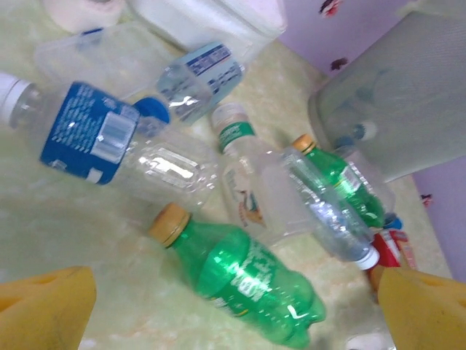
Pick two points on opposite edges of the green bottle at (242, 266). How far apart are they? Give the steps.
True size ≈ 5.5 cm
Endpoints: (216, 305), (258, 243)
Size in pixels = √((258 - 216)² + (305 - 243)²) = 75 px
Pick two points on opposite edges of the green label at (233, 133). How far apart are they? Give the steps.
True size ≈ 3.7 cm
Endpoints: (220, 141), (250, 125)
Size in pixels = √((250 - 220)² + (141 - 125)²) = 34 px
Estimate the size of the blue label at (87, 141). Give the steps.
True size ≈ 5.9 cm
Endpoints: (73, 174), (108, 94)
Size in pixels = √((108 - 73)² + (174 - 94)²) = 87 px
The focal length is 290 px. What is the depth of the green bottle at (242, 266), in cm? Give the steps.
Distance from the camera = focal length · true size / size in pixels = 290 · 5.5 / 75 = 21.3 cm
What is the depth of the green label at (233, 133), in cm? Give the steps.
Distance from the camera = focal length · true size / size in pixels = 290 · 3.7 / 34 = 31.6 cm
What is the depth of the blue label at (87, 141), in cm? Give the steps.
Distance from the camera = focal length · true size / size in pixels = 290 · 5.9 / 87 = 19.7 cm
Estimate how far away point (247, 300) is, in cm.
20.6
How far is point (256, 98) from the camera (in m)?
0.43
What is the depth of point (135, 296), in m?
0.21
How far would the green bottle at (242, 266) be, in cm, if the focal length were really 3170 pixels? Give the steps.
Distance from the camera = focal length · true size / size in pixels = 3170 · 5.5 / 75 = 232.5 cm
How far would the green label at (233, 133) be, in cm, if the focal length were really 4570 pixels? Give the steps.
Distance from the camera = focal length · true size / size in pixels = 4570 · 3.7 / 34 = 497.3 cm
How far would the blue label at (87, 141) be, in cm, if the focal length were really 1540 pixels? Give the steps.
Distance from the camera = focal length · true size / size in pixels = 1540 · 5.9 / 87 = 104.4 cm
